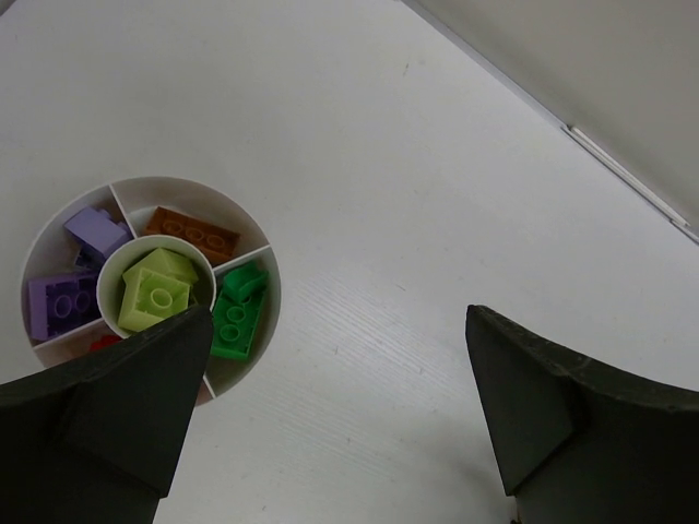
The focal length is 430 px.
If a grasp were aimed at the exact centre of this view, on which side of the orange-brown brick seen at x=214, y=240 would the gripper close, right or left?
right

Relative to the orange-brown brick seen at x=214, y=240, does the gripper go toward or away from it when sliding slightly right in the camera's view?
away from

